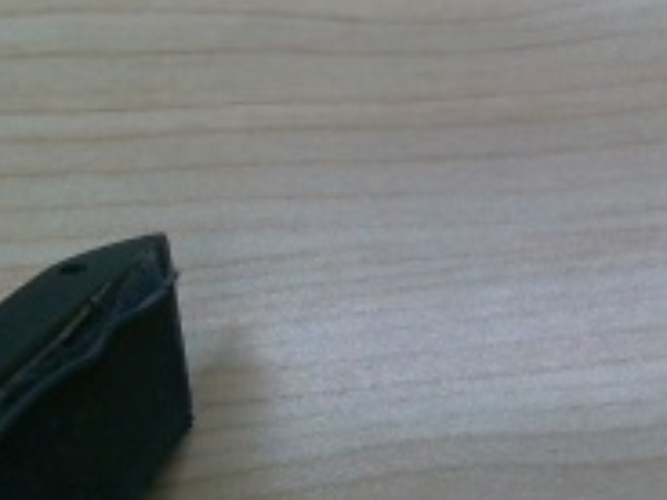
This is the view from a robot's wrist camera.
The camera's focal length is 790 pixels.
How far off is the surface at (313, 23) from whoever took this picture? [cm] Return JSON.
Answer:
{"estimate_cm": 14}
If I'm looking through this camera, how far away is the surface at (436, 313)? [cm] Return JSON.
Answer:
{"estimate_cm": 11}
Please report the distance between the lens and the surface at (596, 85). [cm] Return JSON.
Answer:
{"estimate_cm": 12}
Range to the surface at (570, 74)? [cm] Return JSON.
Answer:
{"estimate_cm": 13}
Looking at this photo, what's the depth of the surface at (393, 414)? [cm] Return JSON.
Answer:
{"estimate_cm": 11}
